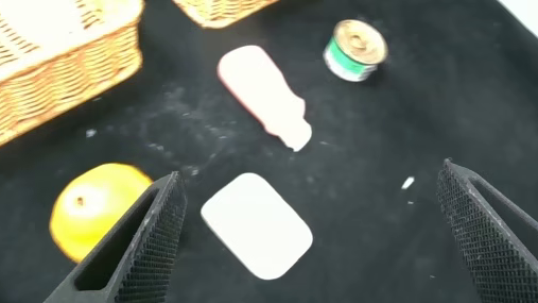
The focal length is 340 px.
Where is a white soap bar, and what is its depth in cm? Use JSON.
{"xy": [262, 230], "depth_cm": 29.2}
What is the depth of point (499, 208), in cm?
9.9
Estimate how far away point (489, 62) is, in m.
0.54
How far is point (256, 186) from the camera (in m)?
0.31
